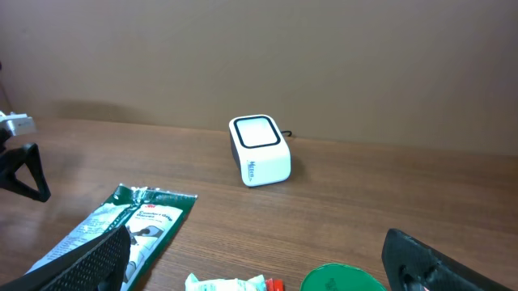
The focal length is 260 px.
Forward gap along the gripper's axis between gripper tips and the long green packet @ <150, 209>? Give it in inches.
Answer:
About 9.1 in
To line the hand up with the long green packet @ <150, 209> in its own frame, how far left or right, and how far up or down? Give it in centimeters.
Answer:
15.4 cm left, 16.9 cm down
